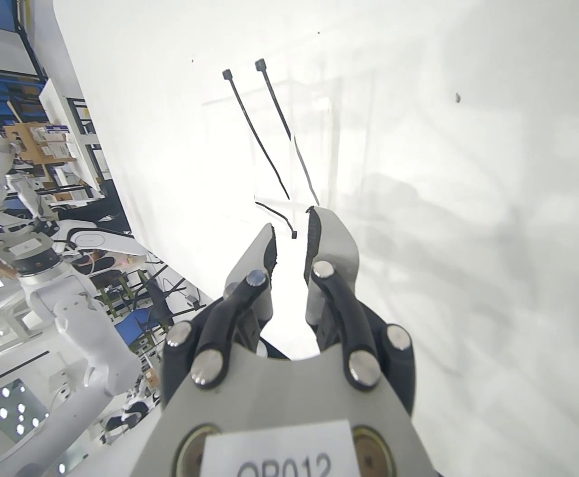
Q: How far away from the viewer does point x=78, y=30 sit?
A: About 16 in.
Q: How far away from the viewer does point x=516, y=378 sit?
A: About 5 in.
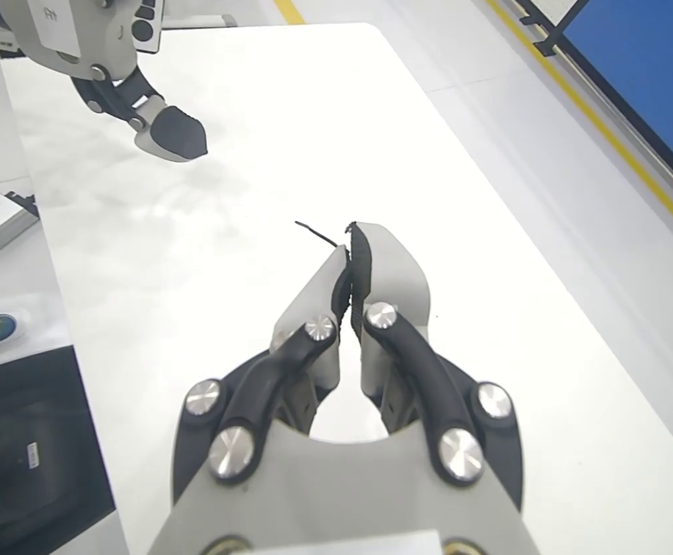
Q: How far away from the viewer does point x=388, y=178 sit?
A: About 17 in.
Q: How far away from the viewer does point x=605, y=269 sit?
A: About 53 in.
